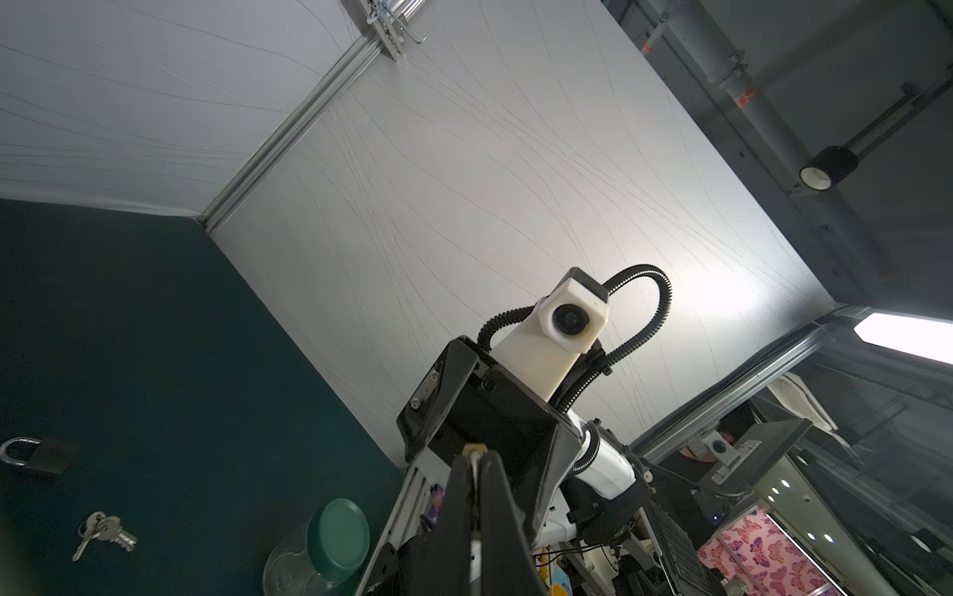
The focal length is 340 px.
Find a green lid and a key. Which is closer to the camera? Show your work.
Green lid: pixel (339, 532), depth: about 41.8 cm
Key: pixel (87, 530), depth: about 33.0 cm
Depths: 33.0 < 41.8
Answer: key
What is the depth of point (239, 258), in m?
0.809
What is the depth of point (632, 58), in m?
0.679
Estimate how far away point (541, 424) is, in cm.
21.4
